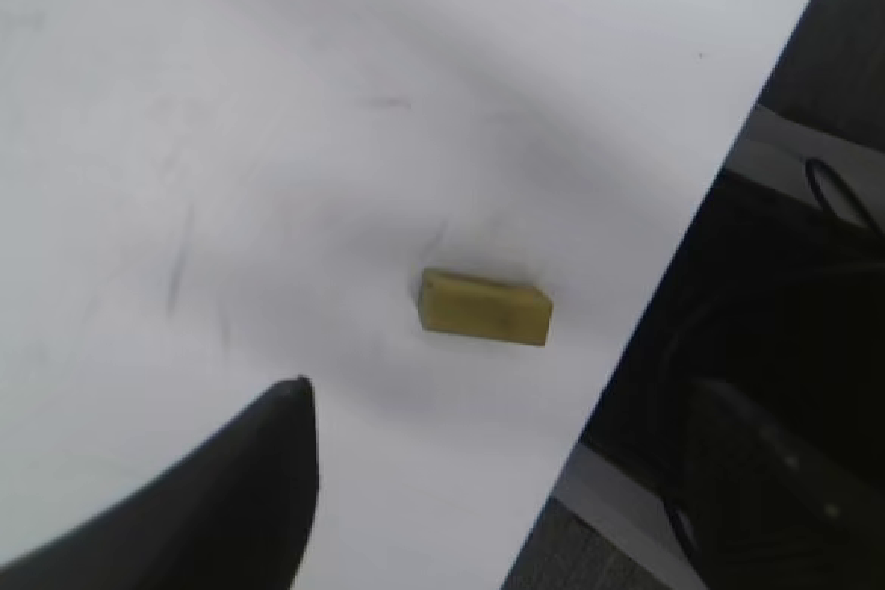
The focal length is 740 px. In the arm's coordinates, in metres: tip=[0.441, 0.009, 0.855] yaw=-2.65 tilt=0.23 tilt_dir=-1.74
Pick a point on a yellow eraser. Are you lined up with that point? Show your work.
Yellow eraser: at (484, 307)
Spot straight below the gripper: (455, 309)
Offset right in the picture: about 0.007 m
Offset up in the picture: about 0.001 m
Picture right, in the arm's axes = (cos(yaw), sin(yaw)) = (cos(-2.65), sin(-2.65)) = (-0.882, -0.472)
Picture up, in the arm's axes = (-sin(yaw), cos(yaw)) = (0.472, -0.882)
Move = offset right * picture right + offset up * picture up = 0.007 * (-0.882, -0.472) + 0.001 * (0.472, -0.882) = (-0.006, -0.004) m
Goal = tip + move = (0.441, 0.009) + (-0.006, -0.004) = (0.435, 0.005) m
Distance to move = sqrt((-0.006)^2 + (-0.004)^2) = 0.007 m
Lined up (within 0.02 m)? 0.007 < 0.02, so yes
